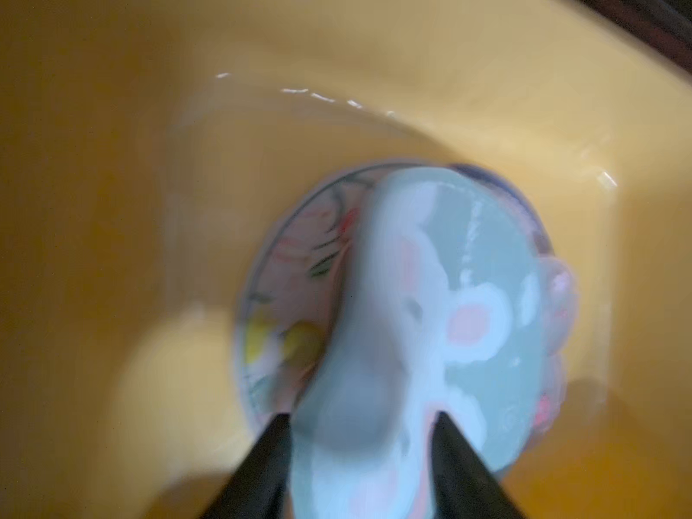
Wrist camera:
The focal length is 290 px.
- What's the depth of point (485, 105) in this frame? Round it.
- Roughly 0.16 m
- Check which of point (357, 129) and point (540, 342) is farther from the camera.
- Point (540, 342)
- Who's farther from the camera here, point (629, 362) or point (234, 255)?
- Point (629, 362)
- From where this photo was taken, how far away is point (659, 276)? Round it.
- Roughly 0.22 m
- Depth estimate for point (195, 346), please. Round it.
- Roughly 0.12 m
- Can you estimate how far point (195, 346) is from point (659, 276)? Round it.
- Roughly 0.32 m
- Judging from the image, how far is point (485, 105) from point (357, 129)? Round it.
- Roughly 0.07 m
